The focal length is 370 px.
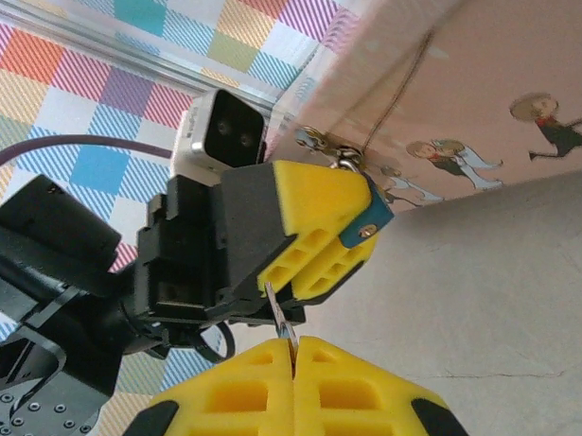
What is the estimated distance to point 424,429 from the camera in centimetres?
5.5

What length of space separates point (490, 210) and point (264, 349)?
0.189m

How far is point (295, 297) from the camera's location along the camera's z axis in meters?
0.181

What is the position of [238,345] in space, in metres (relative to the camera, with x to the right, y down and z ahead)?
(-0.081, 0.199, 0.578)

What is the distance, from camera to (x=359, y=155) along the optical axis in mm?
170

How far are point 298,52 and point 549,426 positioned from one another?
2.172 ft

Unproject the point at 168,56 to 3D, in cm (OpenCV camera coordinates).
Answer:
(-25.5, -33.8, 77.0)

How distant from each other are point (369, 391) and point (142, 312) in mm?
115

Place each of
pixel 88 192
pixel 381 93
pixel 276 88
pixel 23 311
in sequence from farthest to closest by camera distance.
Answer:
1. pixel 276 88
2. pixel 88 192
3. pixel 23 311
4. pixel 381 93

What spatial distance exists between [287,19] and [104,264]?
1.788 ft

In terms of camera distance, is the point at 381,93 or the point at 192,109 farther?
the point at 192,109

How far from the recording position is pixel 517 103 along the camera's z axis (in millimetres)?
104

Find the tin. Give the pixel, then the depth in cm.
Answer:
(481,95), 10.7 cm

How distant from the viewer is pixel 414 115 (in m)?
0.128

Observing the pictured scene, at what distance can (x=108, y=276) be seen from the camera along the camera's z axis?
0.214 meters

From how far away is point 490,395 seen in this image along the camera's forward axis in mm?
189

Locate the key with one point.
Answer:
(281, 318)

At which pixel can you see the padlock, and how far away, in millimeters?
[371, 220], 152 millimeters

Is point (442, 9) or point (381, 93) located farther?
point (381, 93)

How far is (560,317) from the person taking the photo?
6.69 inches
